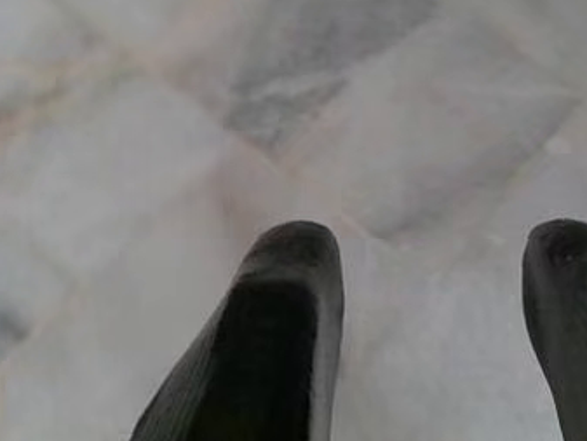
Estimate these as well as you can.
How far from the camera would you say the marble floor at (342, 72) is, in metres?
The marble floor at (342, 72) sits about 0.761 m away.
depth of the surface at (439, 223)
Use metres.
Depth: 0.690 m.
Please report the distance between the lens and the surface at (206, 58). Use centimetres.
It's 80.8 cm away.
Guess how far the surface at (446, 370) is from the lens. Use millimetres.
Depth: 655 mm.
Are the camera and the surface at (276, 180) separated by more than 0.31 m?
Yes.
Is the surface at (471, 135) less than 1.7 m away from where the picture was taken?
Yes.
